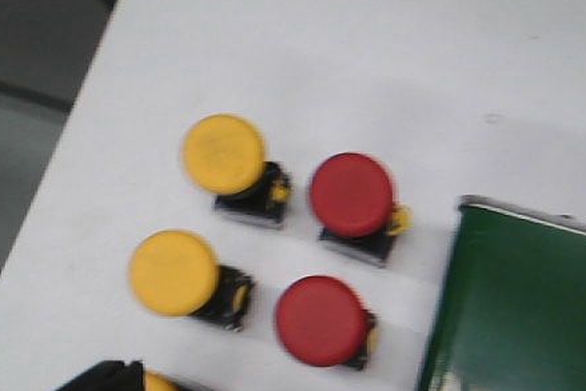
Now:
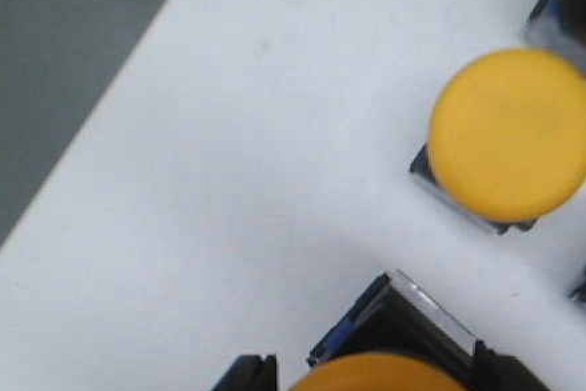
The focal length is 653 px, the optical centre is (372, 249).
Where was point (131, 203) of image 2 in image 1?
[7, 389]
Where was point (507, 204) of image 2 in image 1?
[177, 305]
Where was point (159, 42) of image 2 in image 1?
[6, 285]
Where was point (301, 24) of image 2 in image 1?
[91, 249]
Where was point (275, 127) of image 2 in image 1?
[89, 313]
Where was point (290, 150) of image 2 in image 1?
[101, 323]
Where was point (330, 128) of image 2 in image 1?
[123, 303]
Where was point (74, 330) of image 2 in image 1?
out of view
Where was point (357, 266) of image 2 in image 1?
hidden
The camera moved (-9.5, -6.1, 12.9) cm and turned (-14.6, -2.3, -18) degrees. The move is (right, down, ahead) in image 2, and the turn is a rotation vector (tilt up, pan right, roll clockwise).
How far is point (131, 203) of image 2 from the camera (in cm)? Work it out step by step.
Match in image 1: (7, 389)
Lens distortion: small
With the camera's turn undone = (7, 389) rotated by (14.6, 2.3, 18) degrees = (41, 110)
Parallax in y = 110 − 203 = -93 px
Pixels from centre = 110 − 249 = -139 px
Depth = (focal length × move down − pixels from centre × move ahead) ÷ parallax = (653 × (-6.1) − (-139) × 12.9) ÷ (-93) = (-3983.3 − (-1793.1)) ÷ (-93) = -2190.2 ÷ (-93) = 23.6 cm
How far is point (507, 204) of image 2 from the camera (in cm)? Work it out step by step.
Match in image 1: (177, 305)
Lens distortion: small
With the camera's turn undone = (177, 305) rotated by (14.6, 2.3, 18) degrees = (219, 80)
Parallax in x = 219 − 507 = -288 px
Pixels from centre = 219 − 372 = -153 px
Depth = (focal length × move right − pixels from centre × move ahead) ÷ parallax = (653 × (-9.5) − (-153) × 12.9) ÷ (-288) = (-6203.5 − (-1973.7)) ÷ (-288) = -4229.8 ÷ (-288) = 14.7 cm
